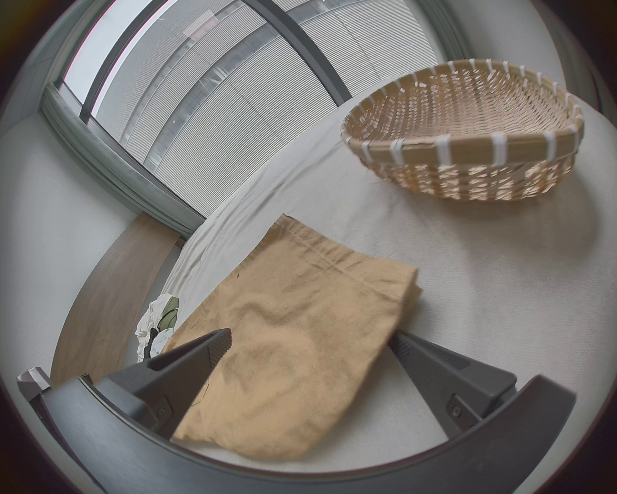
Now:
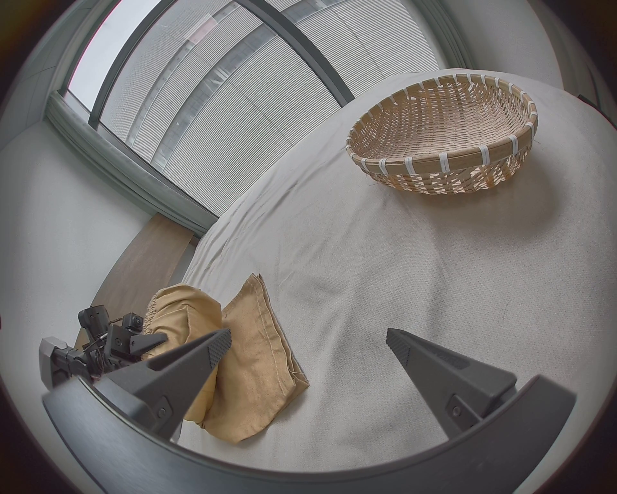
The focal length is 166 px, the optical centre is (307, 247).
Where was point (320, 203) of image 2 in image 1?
[307, 206]
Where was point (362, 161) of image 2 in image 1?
[364, 146]
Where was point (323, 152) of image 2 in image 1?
[315, 150]
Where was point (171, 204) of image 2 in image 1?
[157, 203]
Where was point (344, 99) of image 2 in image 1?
[341, 99]
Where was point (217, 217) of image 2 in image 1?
[205, 219]
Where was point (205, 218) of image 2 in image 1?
[193, 219]
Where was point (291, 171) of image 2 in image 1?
[280, 171]
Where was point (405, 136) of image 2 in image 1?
[413, 128]
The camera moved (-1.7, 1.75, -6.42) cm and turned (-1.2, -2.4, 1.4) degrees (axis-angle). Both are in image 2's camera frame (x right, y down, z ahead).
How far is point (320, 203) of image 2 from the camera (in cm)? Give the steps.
Match in image 1: (307, 206)
Lens distortion: small
Corrected for the turn = (307, 206) rotated by (1.2, 2.4, -1.4) degrees = (313, 202)
Shift in x = 313 - 320 = -7 px, too small to triangulate
Estimated depth ~ 34.4 cm
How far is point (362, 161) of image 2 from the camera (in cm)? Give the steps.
Match in image 1: (364, 146)
Lens distortion: too large to triangulate
Estimated depth ~ 17.7 cm
